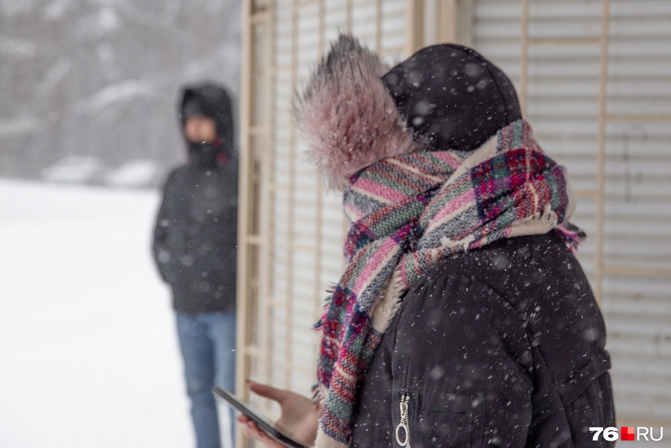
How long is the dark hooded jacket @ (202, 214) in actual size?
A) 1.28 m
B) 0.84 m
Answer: B)
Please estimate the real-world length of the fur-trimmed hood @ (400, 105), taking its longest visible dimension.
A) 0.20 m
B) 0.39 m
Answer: B)
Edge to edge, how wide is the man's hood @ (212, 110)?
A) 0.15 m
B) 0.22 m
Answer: B)
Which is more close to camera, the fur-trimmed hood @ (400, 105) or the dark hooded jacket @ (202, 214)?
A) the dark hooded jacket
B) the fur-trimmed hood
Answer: B)
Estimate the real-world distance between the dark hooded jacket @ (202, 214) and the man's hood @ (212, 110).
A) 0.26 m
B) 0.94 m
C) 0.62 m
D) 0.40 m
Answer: D)
